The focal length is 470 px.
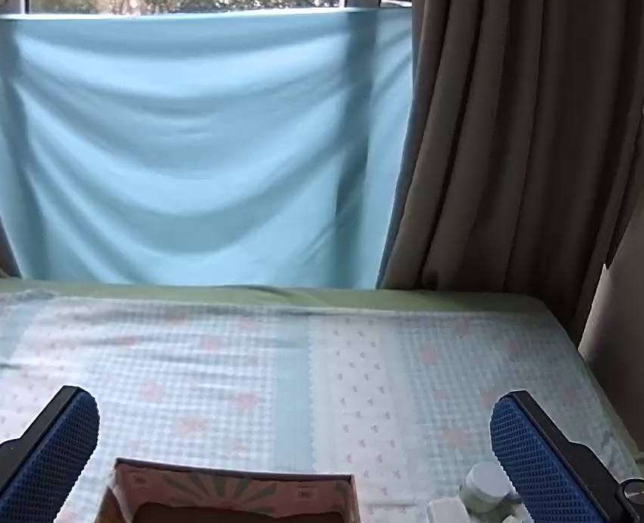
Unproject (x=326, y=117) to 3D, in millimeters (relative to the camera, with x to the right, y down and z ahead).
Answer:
(13, -327, 1027)

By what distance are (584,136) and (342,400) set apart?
2.451 feet

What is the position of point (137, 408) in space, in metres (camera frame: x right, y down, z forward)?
(-0.328, 0.263, 0.762)

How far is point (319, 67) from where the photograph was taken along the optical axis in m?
0.973

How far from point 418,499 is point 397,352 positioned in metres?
0.339

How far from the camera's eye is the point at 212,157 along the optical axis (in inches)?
40.88

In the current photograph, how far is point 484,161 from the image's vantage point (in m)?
0.913

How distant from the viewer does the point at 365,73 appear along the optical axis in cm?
98.3

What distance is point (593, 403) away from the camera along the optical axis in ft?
2.526

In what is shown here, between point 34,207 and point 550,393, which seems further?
point 34,207

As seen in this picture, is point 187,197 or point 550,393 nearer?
point 550,393

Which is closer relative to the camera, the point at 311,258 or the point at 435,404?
the point at 435,404

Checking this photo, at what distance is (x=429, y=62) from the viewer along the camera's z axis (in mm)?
831

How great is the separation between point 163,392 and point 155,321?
0.727 ft

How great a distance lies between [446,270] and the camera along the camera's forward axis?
1.051 meters

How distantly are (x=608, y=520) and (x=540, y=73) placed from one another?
96.7cm

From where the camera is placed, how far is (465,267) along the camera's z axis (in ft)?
3.546

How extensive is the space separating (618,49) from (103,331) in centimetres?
127.0

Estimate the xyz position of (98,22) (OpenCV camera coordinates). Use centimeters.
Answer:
(-49.7, -55.1, 87.8)

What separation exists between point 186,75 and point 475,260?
30.88 inches

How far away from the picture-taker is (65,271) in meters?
1.155
